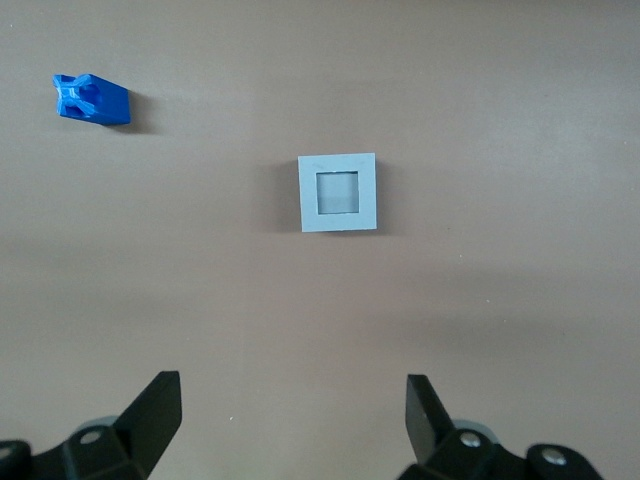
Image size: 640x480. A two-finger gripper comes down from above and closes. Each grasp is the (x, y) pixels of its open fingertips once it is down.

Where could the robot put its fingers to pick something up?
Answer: [[82, 68], [88, 128]]

